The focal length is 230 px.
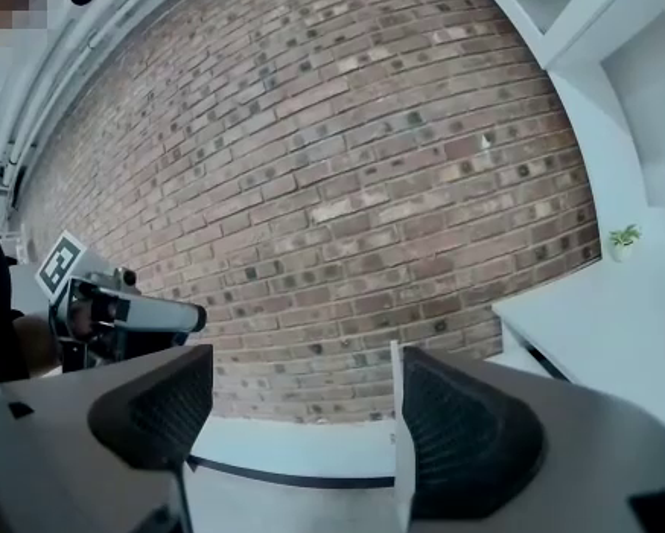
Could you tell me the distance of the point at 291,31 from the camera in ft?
1.78

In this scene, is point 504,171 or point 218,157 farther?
point 218,157

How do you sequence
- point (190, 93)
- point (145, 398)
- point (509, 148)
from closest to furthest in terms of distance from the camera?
point (145, 398) → point (509, 148) → point (190, 93)

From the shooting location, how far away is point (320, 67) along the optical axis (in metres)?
0.56

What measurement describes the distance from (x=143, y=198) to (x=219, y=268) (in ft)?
1.65

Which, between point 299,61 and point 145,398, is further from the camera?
point 299,61

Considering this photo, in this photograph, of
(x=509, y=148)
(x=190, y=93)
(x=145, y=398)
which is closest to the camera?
(x=145, y=398)

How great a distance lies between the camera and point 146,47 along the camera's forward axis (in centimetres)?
61.9

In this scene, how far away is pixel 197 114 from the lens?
0.65 meters

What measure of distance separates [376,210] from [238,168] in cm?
46.4

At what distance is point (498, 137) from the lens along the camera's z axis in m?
0.53

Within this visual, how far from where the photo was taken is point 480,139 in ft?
1.77

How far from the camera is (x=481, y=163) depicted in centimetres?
55.5

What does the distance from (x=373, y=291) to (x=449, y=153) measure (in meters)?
0.44

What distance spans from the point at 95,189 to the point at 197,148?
0.81 meters

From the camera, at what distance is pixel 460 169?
569 millimetres

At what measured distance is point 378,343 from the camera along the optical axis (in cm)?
70.4

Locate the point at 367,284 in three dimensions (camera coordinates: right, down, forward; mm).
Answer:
(101, 51, 674)

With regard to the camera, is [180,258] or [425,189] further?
[180,258]

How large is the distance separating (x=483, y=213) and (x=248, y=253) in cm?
71.2

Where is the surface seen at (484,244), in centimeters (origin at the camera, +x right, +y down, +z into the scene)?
(42.5, -5.2, 59.6)

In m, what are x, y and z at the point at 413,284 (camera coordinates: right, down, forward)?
(0.228, 0.052, 0.651)

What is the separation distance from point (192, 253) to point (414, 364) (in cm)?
87.7
